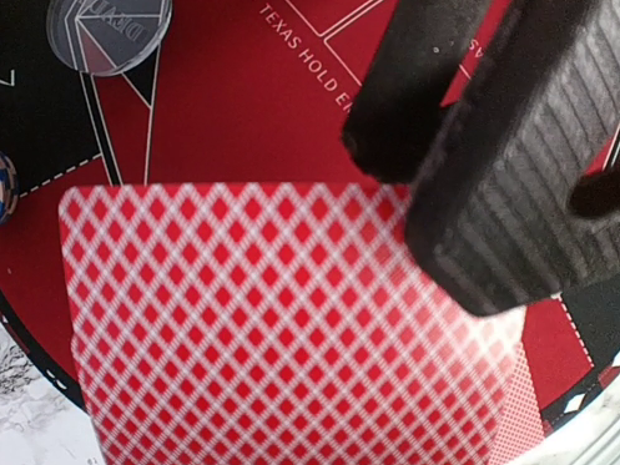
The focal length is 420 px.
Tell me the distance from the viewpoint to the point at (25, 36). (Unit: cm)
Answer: From the lens, the point at (25, 36) is about 15.9 centimeters away.
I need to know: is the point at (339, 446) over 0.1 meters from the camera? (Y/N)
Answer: N
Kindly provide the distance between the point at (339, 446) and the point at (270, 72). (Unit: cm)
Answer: Taking depth into account, the point at (339, 446) and the point at (270, 72) are 15.5 centimeters apart.
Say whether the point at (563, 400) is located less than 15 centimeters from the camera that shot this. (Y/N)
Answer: N
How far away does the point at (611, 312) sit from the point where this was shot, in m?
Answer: The camera is separated from the point at (611, 312) by 0.204 meters.
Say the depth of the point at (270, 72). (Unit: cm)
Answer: The camera is separated from the point at (270, 72) by 17.2 centimeters.
